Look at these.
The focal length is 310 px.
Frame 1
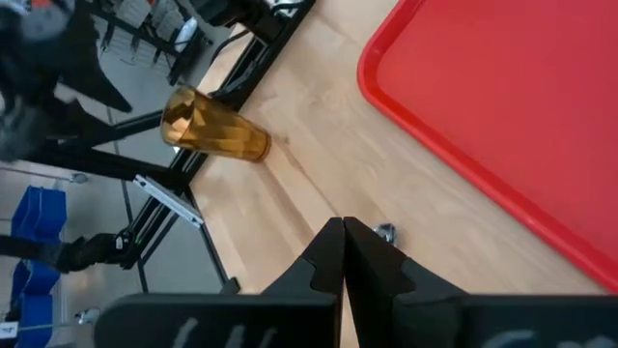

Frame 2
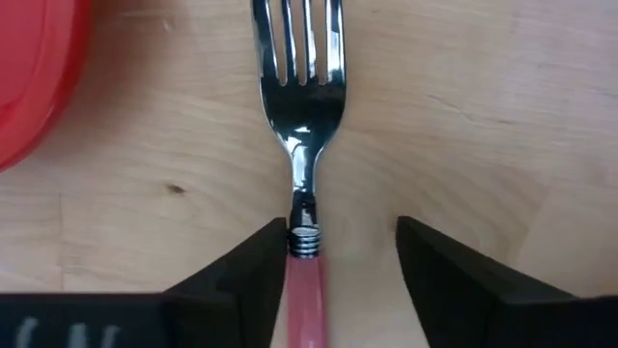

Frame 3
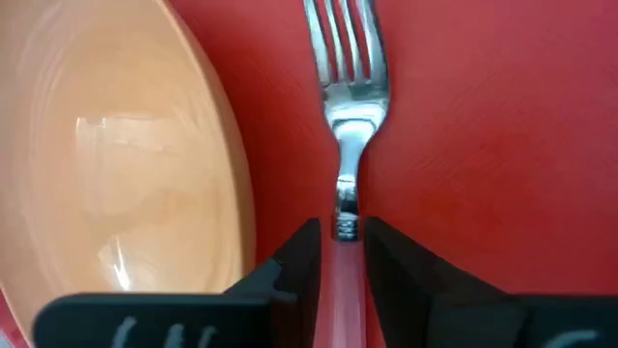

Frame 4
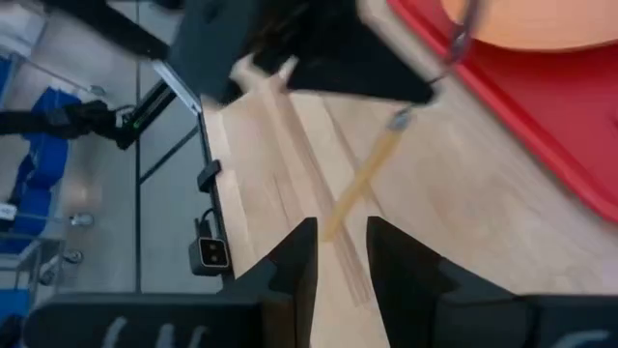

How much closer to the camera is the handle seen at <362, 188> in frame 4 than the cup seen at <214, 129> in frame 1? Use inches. 3.4
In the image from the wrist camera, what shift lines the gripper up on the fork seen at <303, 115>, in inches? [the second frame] left: 0.5, up: 1.5
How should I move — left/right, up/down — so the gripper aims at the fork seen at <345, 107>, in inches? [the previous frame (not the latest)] right: 0.1, up: 1.6
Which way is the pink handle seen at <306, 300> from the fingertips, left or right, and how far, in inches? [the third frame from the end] left: 0.5
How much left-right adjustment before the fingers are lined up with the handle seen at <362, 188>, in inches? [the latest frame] right: 2.0
